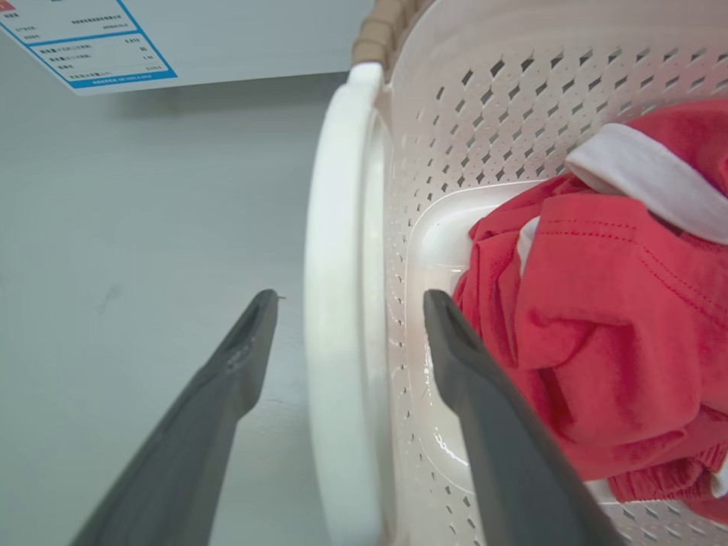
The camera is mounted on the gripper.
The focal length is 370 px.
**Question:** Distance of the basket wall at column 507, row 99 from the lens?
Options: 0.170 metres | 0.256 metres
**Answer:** 0.170 metres

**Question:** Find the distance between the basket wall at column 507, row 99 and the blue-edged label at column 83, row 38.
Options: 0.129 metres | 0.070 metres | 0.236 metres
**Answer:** 0.236 metres

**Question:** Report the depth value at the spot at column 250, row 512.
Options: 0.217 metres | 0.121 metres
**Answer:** 0.217 metres

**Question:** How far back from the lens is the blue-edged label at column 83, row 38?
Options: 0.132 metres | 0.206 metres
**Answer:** 0.206 metres

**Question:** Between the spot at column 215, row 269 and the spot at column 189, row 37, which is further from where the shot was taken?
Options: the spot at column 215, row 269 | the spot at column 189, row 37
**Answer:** the spot at column 215, row 269

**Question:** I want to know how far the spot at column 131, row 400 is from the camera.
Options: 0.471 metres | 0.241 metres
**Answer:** 0.241 metres

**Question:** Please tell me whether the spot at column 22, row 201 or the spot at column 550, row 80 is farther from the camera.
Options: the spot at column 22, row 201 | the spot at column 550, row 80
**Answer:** the spot at column 22, row 201

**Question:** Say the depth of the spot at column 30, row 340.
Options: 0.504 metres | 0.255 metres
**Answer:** 0.255 metres

